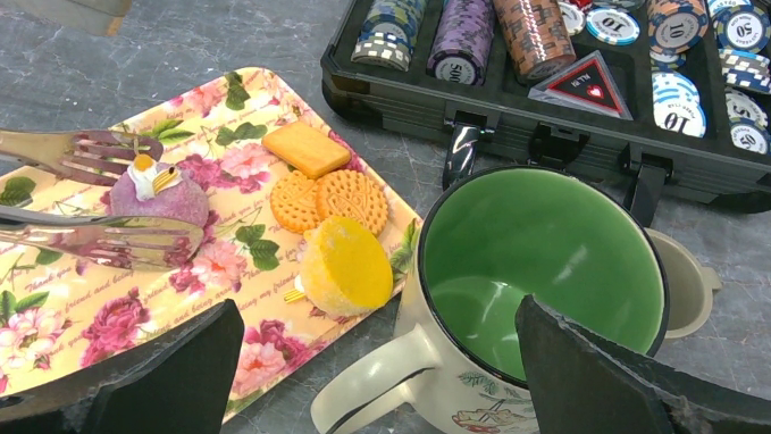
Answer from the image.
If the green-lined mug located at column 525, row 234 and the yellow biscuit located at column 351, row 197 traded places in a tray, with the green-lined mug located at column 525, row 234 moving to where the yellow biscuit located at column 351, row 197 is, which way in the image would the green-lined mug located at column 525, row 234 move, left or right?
left
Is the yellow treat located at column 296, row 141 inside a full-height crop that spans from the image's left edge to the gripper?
yes
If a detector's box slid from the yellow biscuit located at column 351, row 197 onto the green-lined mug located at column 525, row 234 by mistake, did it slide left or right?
right
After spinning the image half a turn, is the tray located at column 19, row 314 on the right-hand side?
yes
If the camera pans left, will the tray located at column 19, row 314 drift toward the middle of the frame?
yes
